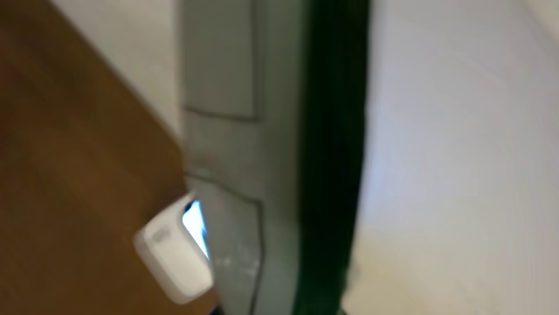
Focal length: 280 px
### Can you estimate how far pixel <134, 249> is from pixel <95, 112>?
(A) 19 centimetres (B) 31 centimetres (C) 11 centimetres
A

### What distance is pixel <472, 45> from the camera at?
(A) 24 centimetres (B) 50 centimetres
A

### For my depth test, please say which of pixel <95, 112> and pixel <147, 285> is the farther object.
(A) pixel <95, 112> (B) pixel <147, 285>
A

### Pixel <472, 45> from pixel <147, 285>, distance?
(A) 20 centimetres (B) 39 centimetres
B

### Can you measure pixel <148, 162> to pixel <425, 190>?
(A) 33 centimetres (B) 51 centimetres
A

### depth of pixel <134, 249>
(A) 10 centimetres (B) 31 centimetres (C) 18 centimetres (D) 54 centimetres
B

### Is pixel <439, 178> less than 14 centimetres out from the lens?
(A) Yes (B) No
B

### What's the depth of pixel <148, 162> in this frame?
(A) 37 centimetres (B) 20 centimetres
A

